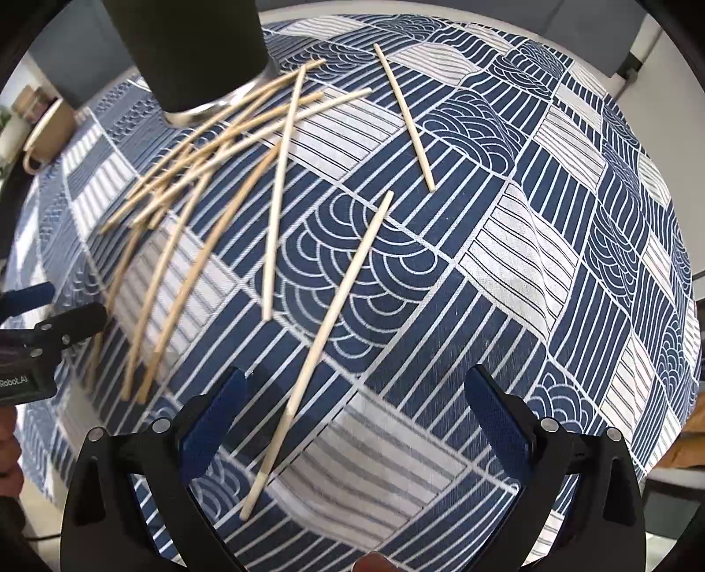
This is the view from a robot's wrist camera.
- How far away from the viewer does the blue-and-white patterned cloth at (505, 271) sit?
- about 130 millimetres
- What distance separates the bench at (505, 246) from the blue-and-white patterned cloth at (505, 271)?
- about 15 millimetres
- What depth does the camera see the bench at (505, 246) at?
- about 133 millimetres
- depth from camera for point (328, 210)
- about 138 millimetres
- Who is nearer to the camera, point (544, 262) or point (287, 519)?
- point (287, 519)
